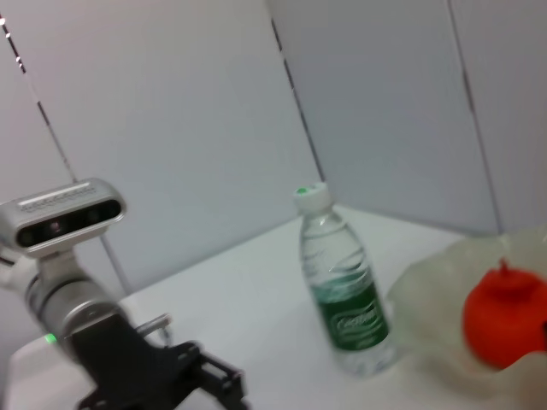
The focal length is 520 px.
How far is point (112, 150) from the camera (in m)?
0.823
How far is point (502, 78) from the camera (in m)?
0.525
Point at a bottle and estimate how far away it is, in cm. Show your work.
Location: (342, 295)
Endpoints: (304, 187), (378, 372)
Span in the image = √((378 - 304)² + (372 - 187)²) = 199 px
Real span ≈ 17.7 cm
Distance = focal length × real span / span in the image = 520 × 17.7 / 199 = 46.3 cm
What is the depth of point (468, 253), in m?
0.516
